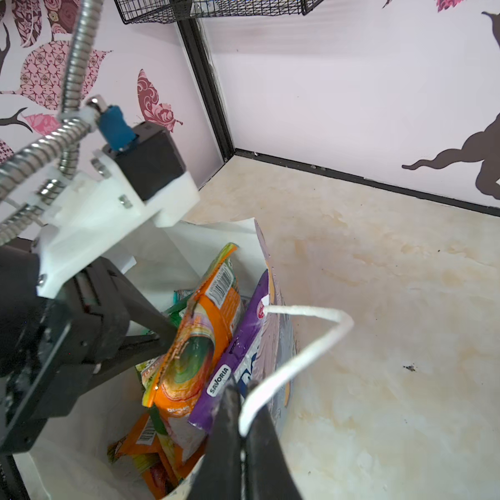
The purple packet sits 22.3 cm from the camera.
The lateral shift required before the jaws line up with the purple packet is 0.3 cm left.
